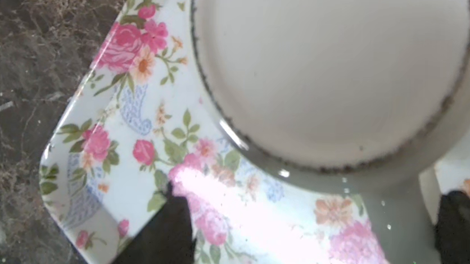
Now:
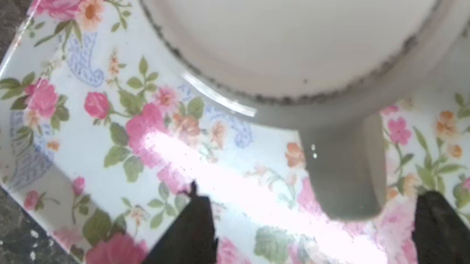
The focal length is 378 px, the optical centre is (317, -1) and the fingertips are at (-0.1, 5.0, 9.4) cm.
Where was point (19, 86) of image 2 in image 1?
[78, 131]
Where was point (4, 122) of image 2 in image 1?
[63, 164]
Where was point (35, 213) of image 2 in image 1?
[84, 251]
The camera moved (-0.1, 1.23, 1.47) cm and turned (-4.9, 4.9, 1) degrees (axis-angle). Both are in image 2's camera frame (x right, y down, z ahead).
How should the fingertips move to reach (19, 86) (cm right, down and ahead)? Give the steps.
Match in image 1: (78, 131)
Lens distortion: small
Without the rotation = (78, 131) rotated by (4.9, -4.9, -1) degrees = (40, 107)
Disparity in x = 40 - 19 = 21 px
Pixels from centre = 40 - 317 = -277 px
Depth = (focal length * move right - pixels from centre * move ahead) / disparity = (378 * (-0.1) - (-277) * 1.47) / 21 = (-37.8 - (-407.19)) / 21 = 369.39 / 21 = 17.6 cm
Right of the camera ~ -13.9 cm
Down from the camera ~ 3.8 cm
From the fingertips = (right, down, depth) - fingertips = (-13.9, 3.8, 17.6) - (-0.1, 5.0, 9.4) = (-13.8, -1.2, 8.2) cm
Between the fingers? no
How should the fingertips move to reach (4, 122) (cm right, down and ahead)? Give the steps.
Match in image 1: (63, 164)
Lens distortion: small
Without the rotation = (63, 164) rotated by (4.9, -4.9, -1) degrees = (26, 141)
Disparity in x = 26 - 4 = 22 px
Pixels from centre = 26 - 317 = -291 px
Depth = (focal length * move right - pixels from centre * move ahead) / disparity = (378 * (-0.1) - (-291) * 1.47) / 22 = (-37.8 - (-427.77)) / 22 = 389.97 / 22 = 17.7 cm
Right of the camera ~ -14.8 cm
Down from the camera ~ 5.4 cm
From the fingertips = (right, down, depth) - fingertips = (-14.8, 5.4, 17.7) - (-0.1, 5.0, 9.4) = (-14.7, 0.4, 8.3) cm
Between the fingers? no
